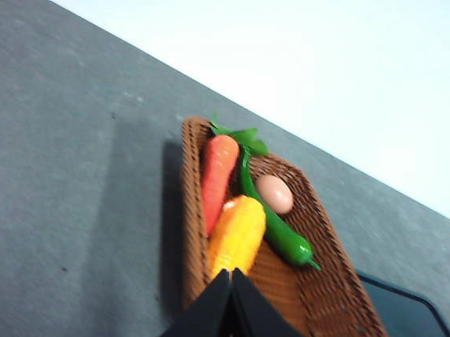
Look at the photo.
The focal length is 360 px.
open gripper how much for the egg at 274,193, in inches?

Approximately 2 inches.

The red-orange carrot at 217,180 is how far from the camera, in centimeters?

Approximately 39 centimeters.

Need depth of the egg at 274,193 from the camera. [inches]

Approximately 18 inches.

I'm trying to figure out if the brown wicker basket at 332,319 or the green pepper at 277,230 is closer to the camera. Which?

The brown wicker basket.

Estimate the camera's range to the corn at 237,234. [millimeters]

Approximately 319 millimeters.

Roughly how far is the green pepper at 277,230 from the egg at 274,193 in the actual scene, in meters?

Approximately 0.06 meters.

